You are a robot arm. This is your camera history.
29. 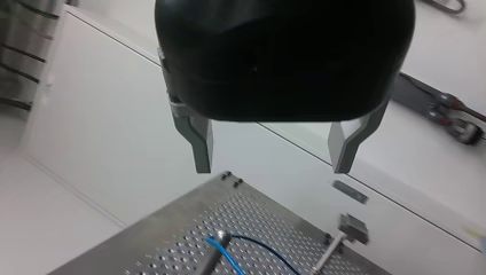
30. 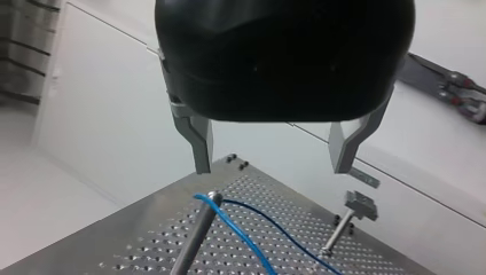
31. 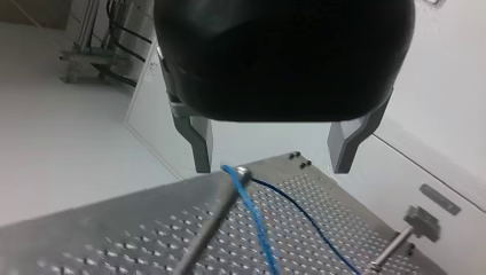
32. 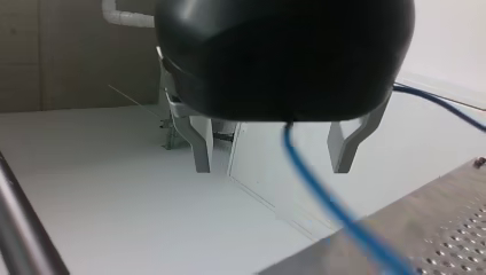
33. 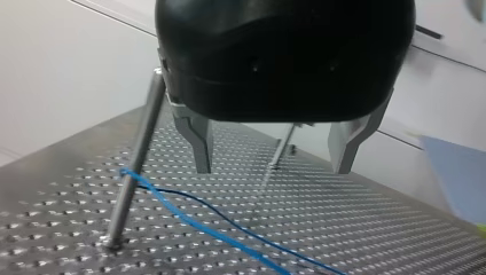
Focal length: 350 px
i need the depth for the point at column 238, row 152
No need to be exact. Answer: 585 mm
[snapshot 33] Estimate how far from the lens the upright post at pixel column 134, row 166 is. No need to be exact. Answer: 262 mm
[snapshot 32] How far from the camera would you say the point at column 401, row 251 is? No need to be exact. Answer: 272 mm
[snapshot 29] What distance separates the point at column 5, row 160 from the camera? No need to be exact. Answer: 1504 mm
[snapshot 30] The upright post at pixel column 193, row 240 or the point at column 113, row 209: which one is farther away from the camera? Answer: the point at column 113, row 209
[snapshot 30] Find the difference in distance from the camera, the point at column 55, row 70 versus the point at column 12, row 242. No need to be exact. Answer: 340 mm
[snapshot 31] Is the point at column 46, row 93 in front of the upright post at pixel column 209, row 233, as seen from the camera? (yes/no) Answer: no
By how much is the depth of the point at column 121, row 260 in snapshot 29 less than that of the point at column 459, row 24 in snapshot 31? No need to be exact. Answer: 667 mm
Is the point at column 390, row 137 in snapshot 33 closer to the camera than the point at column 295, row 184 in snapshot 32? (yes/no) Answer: yes
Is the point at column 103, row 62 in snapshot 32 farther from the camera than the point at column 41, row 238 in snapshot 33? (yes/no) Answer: yes
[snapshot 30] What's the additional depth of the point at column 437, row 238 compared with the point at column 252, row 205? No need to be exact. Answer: 481 mm
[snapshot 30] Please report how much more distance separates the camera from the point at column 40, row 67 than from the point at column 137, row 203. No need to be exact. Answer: 1301 mm
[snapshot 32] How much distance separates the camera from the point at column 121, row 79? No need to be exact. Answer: 2302 mm
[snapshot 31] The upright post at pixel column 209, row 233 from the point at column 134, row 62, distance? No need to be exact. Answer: 1912 mm
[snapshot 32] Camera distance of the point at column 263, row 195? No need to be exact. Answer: 1598 mm
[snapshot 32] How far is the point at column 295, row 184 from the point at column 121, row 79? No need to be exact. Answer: 1461 mm
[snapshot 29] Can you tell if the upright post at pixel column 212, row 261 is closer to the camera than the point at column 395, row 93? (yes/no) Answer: yes
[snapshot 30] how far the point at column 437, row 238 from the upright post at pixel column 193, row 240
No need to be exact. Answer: 1041 mm
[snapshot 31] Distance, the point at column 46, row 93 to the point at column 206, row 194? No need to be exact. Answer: 1582 mm
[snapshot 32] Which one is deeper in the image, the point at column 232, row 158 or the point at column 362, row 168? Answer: the point at column 232, row 158
